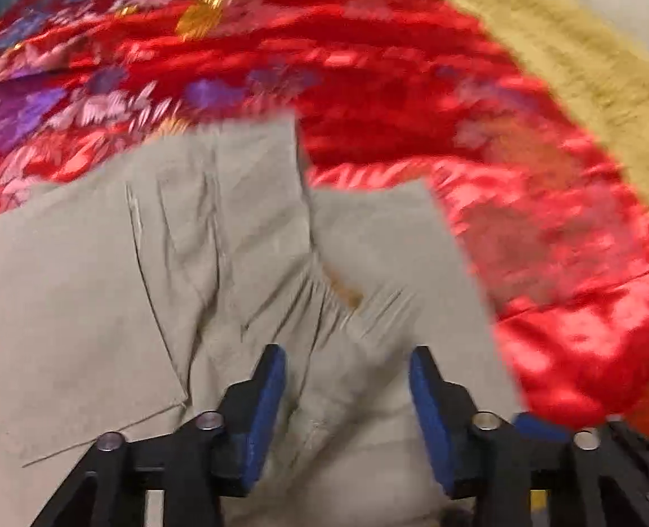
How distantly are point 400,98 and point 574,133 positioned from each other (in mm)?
261

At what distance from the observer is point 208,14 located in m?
0.33

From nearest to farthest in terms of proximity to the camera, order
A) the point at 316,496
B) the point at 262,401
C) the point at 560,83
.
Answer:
the point at 262,401 → the point at 316,496 → the point at 560,83

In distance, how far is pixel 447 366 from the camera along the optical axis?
169mm

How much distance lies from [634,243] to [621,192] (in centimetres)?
8.4

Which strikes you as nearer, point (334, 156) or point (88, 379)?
point (88, 379)

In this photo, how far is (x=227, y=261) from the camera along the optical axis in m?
0.17

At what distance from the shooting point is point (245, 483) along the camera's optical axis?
0.209ft

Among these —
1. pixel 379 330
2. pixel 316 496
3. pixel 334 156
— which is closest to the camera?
pixel 316 496

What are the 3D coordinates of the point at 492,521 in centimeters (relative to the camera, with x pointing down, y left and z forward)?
(4.8, -3.0, 4.5)

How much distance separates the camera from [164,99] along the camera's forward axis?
0.848 feet

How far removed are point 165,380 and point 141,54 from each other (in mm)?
342

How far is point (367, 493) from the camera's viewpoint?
0.13 metres

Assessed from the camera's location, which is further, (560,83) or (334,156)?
(560,83)

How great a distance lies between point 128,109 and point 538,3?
0.91m

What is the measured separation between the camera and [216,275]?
16.4cm

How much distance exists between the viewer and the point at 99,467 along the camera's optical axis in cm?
5.7

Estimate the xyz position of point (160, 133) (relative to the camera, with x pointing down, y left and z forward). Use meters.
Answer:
(-0.102, 0.131, 0.238)

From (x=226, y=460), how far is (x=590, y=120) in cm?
60.8

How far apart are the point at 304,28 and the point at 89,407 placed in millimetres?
431

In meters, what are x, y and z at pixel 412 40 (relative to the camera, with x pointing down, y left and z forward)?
(-0.304, -0.113, 0.386)

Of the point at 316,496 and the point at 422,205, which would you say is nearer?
the point at 316,496

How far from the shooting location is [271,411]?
9.4cm
